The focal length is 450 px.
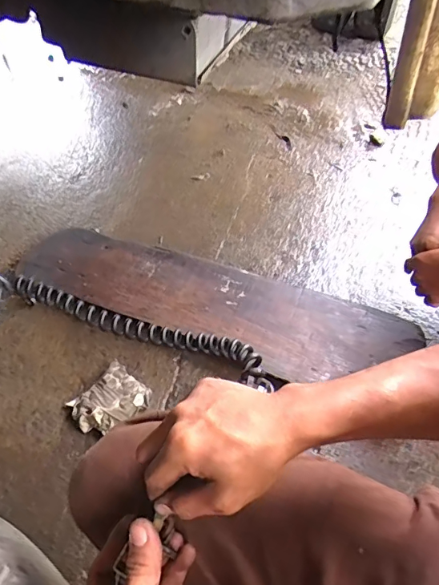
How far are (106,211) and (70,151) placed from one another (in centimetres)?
35.9

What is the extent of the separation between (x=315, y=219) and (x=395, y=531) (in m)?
1.09

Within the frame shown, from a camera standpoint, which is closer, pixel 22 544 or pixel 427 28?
pixel 427 28

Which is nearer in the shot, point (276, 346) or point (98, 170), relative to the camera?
point (276, 346)

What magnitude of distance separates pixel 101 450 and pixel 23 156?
142.1cm

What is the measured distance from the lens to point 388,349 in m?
0.93

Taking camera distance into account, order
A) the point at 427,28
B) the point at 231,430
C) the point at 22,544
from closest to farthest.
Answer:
the point at 427,28, the point at 231,430, the point at 22,544

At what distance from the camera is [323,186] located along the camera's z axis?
1522 millimetres

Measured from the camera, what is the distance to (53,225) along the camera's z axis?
50.03 inches

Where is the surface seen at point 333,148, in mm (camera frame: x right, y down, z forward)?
(455, -573, 1782)

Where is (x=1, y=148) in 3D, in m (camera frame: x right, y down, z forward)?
(-0.781, -0.514, 1.598)

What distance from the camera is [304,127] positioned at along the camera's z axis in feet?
6.22

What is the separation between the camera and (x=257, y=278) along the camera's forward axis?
42.90 inches

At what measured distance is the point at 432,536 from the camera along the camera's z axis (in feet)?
1.24

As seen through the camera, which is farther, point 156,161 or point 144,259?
point 156,161

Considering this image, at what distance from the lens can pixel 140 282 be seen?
105.7cm

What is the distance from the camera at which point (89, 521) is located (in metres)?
0.39

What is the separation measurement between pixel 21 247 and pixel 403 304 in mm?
1004

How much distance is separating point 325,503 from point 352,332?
0.63 metres

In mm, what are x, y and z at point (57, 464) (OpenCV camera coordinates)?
(-282, 299, 777)

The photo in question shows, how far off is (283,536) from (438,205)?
65.2 centimetres

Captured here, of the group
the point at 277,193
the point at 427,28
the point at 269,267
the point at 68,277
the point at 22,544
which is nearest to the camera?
the point at 427,28

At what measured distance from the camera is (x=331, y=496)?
0.39m
